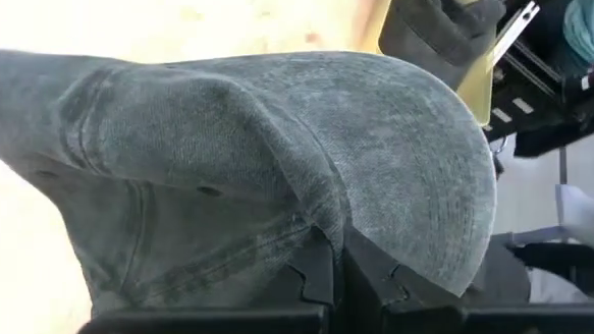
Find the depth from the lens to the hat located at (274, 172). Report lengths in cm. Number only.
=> 9.4
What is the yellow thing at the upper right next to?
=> A dark grey fabric item
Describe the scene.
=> A faded dark grey cap fills much of the view, with a pale, brightly lit surface behind it. Black gripper parts show at the bottom edge. At the upper right there is another dark grey fabric item, something yellow, and some cluttered dark objects.
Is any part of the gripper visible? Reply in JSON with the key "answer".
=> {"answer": "yes"}
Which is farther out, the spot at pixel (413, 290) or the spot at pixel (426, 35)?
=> spot at pixel (426, 35)
